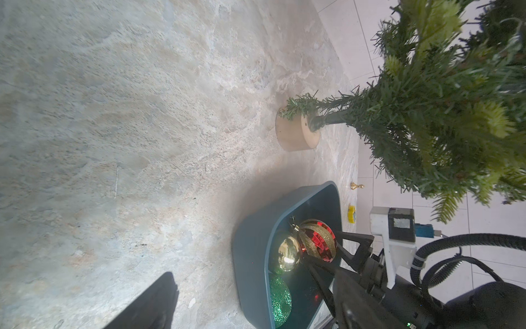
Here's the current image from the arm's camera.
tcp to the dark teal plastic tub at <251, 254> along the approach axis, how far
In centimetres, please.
8
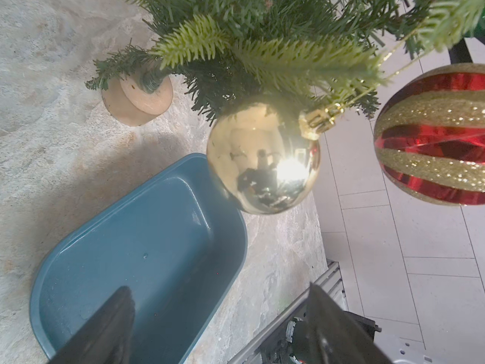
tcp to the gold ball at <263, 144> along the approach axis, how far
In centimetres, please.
4
